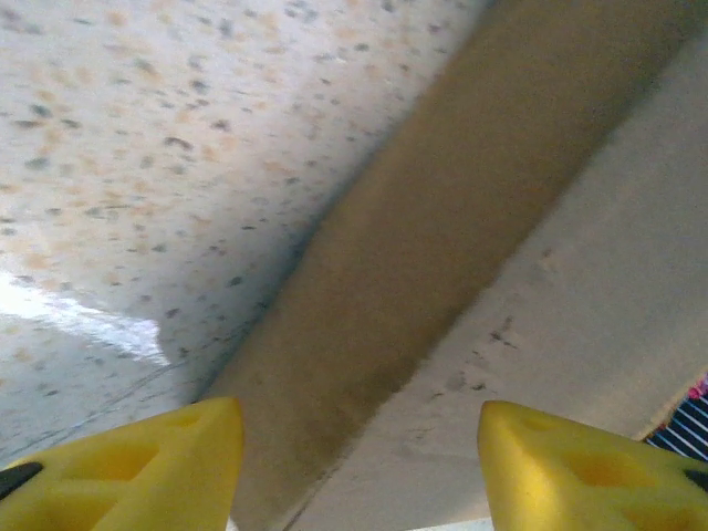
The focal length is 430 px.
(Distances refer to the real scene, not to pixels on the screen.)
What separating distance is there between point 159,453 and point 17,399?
0.067 meters

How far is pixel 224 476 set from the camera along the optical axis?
3.23 inches

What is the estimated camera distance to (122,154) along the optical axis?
3.58 inches

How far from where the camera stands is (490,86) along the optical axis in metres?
0.099

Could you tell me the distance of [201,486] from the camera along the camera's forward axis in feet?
0.233

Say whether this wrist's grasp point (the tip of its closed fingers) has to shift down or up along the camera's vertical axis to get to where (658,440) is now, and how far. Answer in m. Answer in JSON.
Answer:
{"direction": "down", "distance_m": 0.259}

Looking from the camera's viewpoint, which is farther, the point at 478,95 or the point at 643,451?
the point at 478,95

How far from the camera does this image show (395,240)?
0.099 metres

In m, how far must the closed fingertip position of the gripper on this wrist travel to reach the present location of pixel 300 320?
0.030

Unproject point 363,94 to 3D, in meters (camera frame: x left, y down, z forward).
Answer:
(-0.002, -0.045, 0.113)

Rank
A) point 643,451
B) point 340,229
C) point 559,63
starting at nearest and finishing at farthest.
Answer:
1. point 643,451
2. point 559,63
3. point 340,229

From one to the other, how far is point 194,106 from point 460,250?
0.065m

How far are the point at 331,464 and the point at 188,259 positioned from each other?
62 millimetres

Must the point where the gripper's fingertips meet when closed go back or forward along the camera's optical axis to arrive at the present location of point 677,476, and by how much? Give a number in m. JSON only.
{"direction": "back", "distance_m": 0.032}

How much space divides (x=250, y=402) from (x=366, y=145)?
0.077m

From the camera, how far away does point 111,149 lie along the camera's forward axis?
0.090 metres

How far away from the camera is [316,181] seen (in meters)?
0.120

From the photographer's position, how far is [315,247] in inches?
4.92

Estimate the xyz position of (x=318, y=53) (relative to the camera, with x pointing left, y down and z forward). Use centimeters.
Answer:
(0.8, -5.0, 10.1)

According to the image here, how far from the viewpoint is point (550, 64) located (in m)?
0.093

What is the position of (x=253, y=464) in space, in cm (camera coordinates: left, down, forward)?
(2.5, 5.0, 10.8)

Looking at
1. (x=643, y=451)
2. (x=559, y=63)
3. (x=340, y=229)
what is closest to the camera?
(x=643, y=451)

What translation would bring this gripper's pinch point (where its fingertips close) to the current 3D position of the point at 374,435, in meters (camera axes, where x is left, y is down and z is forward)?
(-0.003, 0.005, 0.006)

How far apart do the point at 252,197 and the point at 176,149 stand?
2.2 centimetres

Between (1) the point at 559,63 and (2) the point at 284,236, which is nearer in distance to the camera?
(1) the point at 559,63

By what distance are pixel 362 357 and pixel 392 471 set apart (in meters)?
0.042

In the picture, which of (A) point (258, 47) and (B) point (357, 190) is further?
(B) point (357, 190)
